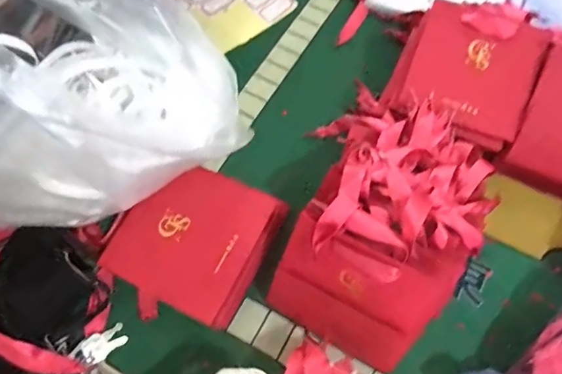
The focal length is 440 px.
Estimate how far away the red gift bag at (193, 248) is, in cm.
47.5
